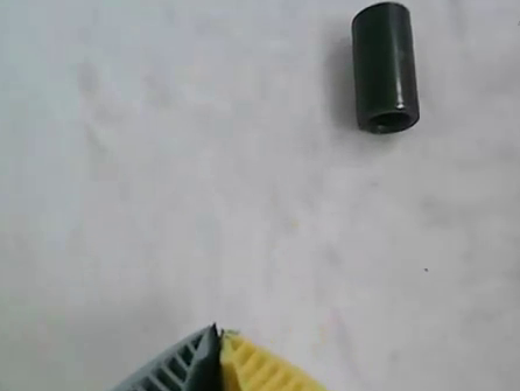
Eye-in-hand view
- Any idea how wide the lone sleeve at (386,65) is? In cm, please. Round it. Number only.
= 2
